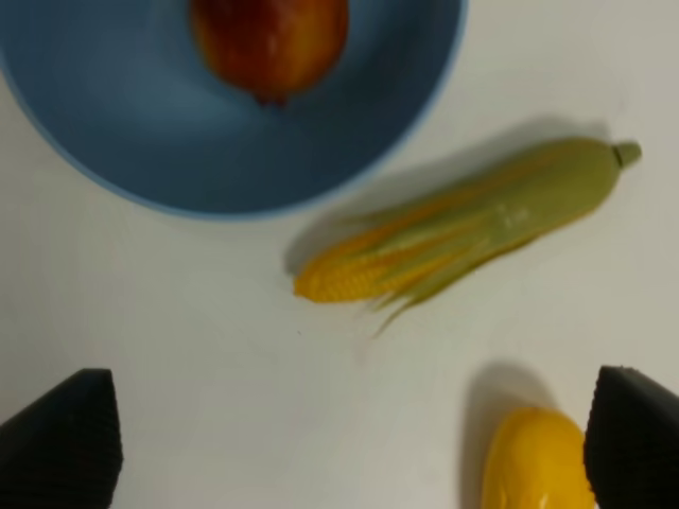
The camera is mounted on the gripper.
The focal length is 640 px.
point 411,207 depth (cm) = 34.8
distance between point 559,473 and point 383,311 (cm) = 12.6
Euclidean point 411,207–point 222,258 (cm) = 11.2
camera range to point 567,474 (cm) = 33.5
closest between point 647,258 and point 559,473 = point 559,473
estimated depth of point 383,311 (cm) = 37.6
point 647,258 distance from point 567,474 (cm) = 14.0
